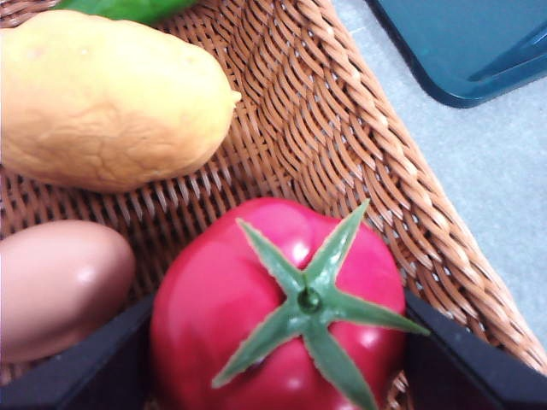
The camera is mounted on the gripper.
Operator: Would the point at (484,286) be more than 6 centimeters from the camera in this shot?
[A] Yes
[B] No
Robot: [A] Yes
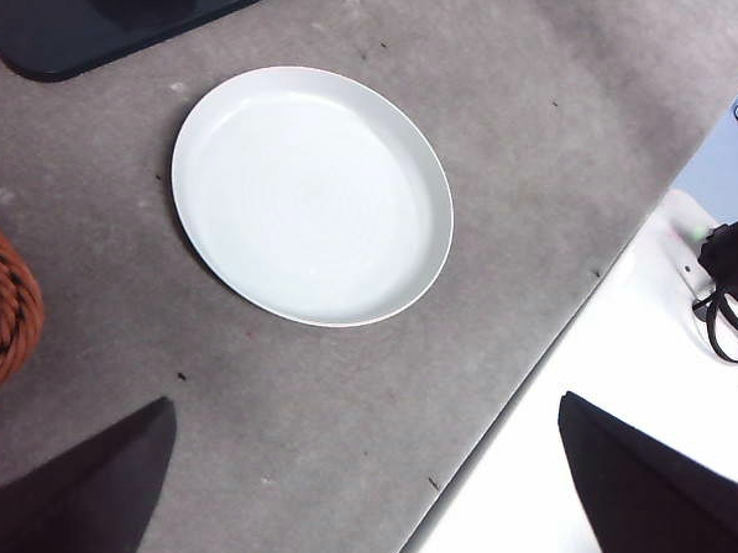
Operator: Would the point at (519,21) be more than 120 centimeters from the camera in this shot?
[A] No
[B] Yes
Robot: [A] No
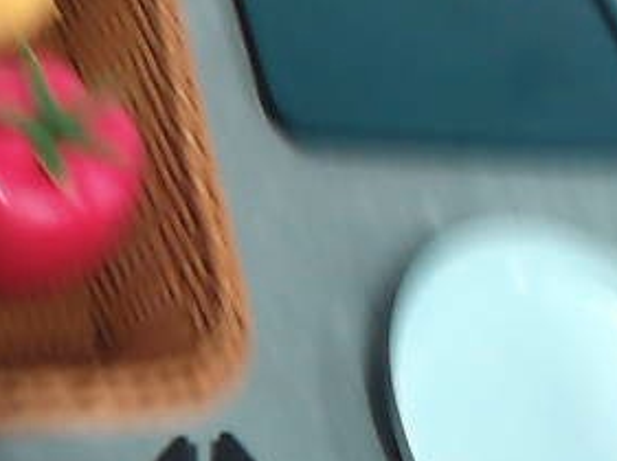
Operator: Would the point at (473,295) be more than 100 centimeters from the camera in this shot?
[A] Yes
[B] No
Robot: [B] No
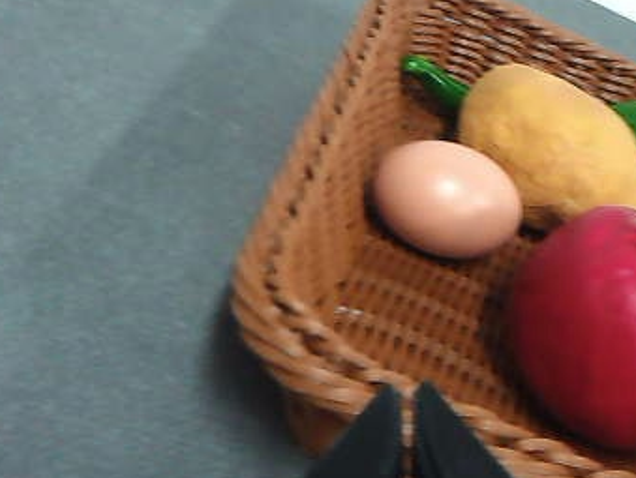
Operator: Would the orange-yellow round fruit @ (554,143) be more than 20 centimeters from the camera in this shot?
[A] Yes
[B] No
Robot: [A] Yes
